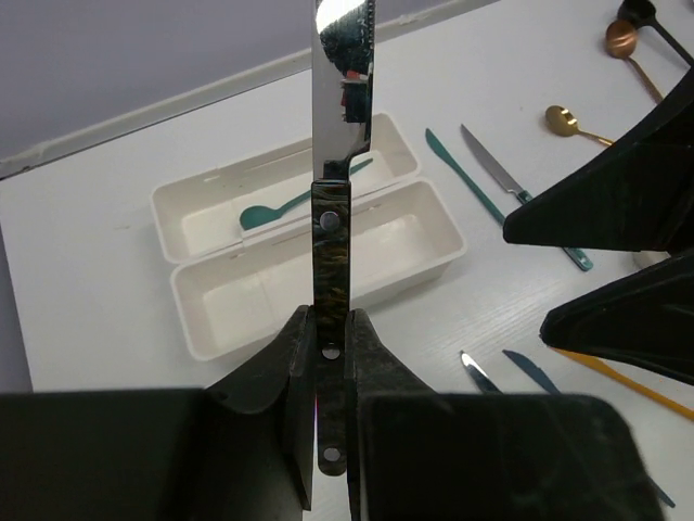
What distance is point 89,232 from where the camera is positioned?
1.560 ft

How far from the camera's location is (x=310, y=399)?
9.6cm

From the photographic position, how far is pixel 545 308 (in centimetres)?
44.2

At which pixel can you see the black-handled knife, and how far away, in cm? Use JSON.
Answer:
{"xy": [331, 233], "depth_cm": 13.4}

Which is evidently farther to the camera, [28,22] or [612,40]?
[612,40]

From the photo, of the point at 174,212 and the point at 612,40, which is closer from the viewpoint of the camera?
the point at 174,212

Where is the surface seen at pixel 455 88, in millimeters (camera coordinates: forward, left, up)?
(563, -141, 237)

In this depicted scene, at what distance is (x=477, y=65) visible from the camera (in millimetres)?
580

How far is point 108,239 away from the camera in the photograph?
1.551 ft

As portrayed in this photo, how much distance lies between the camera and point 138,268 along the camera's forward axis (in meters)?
0.46

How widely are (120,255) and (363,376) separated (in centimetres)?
46.0

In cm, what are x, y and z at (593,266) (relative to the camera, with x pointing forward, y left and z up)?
(46.1, -26.7, 0.0)

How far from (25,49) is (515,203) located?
56.3cm

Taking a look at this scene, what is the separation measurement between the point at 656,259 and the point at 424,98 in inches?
13.05

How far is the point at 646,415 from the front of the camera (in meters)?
0.40

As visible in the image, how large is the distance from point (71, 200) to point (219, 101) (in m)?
0.22

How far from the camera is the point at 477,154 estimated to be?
520 mm

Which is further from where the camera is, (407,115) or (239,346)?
(407,115)

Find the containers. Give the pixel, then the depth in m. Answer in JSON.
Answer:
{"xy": [207, 327], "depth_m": 0.427}
